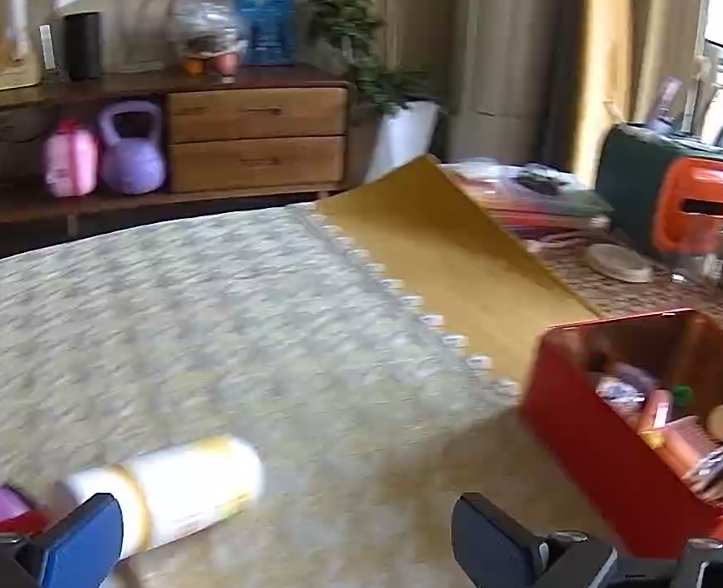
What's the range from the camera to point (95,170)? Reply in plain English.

Relative to the camera, point (95,170) sits at a depth of 162.3 cm.

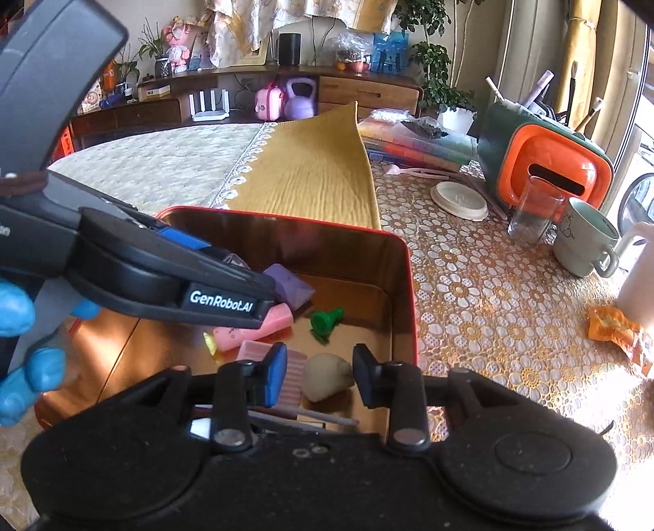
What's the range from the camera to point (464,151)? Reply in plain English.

Relative to the camera, point (464,151) sits at a depth of 39.1 cm.

